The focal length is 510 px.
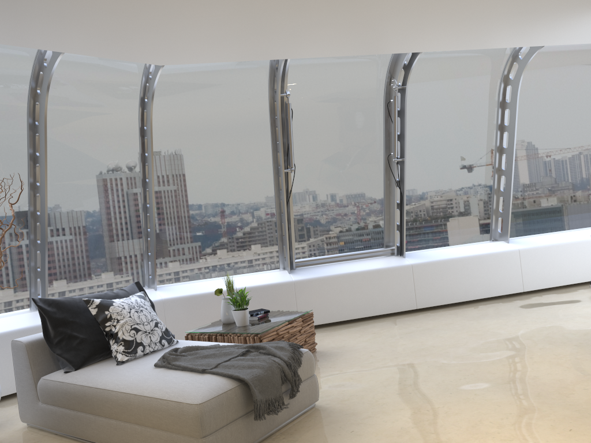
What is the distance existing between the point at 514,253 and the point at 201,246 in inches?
161

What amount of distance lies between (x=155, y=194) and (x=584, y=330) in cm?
476

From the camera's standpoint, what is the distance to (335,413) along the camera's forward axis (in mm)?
3526

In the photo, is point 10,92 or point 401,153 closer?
point 10,92

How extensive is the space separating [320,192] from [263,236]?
0.91 meters

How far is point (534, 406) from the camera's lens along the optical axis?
3271 mm

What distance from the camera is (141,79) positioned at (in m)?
5.54

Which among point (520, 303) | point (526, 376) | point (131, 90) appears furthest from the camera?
point (520, 303)

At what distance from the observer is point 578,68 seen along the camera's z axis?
22.4 feet

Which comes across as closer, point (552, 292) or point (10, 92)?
point (10, 92)

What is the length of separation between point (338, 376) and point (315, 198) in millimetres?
2742

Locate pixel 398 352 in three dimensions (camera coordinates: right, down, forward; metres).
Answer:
(0.97, 1.24, 4.83)

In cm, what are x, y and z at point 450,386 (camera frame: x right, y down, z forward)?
(115, 122, 380)

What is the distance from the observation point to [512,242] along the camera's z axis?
7035 mm

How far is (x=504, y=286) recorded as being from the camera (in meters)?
6.75

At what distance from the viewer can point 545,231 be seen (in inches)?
294

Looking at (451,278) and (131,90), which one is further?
(451,278)

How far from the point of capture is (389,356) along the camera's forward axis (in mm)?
4738

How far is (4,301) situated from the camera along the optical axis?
5.20 metres

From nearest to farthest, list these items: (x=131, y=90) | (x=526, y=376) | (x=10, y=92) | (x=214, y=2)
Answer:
(x=214, y=2), (x=526, y=376), (x=10, y=92), (x=131, y=90)

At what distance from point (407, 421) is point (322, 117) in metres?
3.97

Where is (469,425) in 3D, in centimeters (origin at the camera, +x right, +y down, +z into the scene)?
(105, 124, 310)

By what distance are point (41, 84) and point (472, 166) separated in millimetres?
5261
